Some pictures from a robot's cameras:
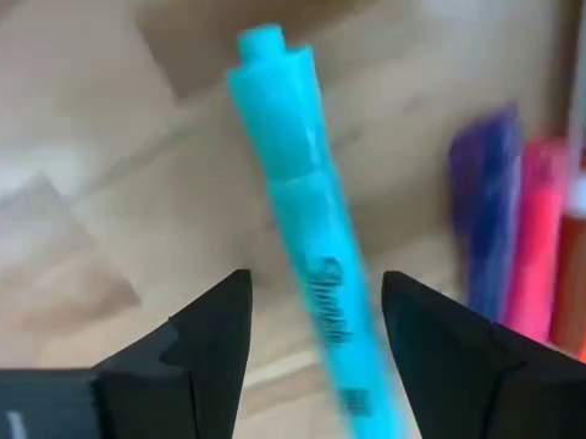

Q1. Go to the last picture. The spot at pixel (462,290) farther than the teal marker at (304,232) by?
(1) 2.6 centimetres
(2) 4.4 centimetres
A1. 1

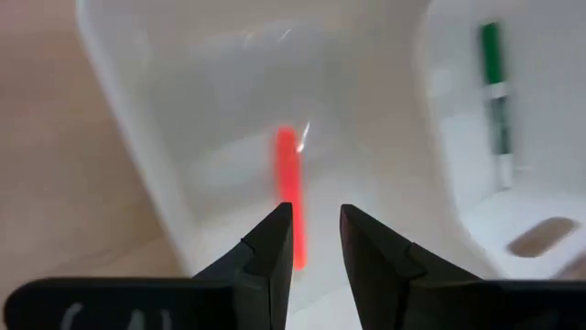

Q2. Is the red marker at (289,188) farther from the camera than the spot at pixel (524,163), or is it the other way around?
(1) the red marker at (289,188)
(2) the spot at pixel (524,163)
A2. 2

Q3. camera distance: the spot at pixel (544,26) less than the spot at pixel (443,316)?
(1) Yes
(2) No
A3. 2

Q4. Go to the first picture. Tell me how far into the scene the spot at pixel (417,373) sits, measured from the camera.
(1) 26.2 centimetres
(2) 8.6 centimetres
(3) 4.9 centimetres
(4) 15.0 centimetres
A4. 2

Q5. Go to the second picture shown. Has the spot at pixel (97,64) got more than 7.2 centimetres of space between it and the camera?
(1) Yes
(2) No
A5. 1

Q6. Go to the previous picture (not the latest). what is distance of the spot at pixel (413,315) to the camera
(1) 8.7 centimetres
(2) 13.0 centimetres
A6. 1

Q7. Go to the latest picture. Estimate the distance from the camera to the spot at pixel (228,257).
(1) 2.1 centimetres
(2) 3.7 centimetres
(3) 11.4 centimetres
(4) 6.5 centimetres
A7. 4

